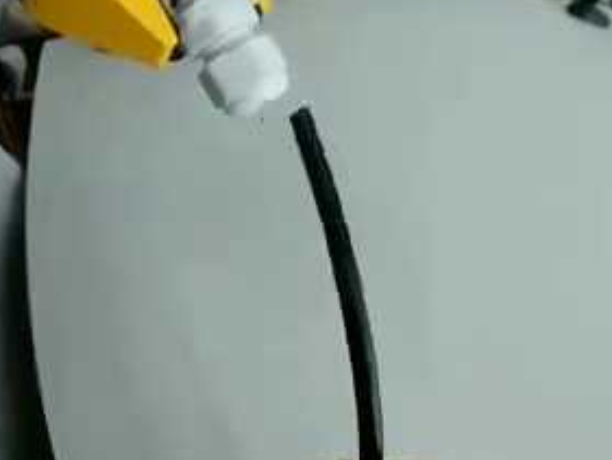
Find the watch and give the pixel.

Not visible

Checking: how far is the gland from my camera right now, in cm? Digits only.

9.7

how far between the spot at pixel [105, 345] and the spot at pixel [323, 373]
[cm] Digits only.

11.7

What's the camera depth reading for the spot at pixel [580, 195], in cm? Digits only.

33.6

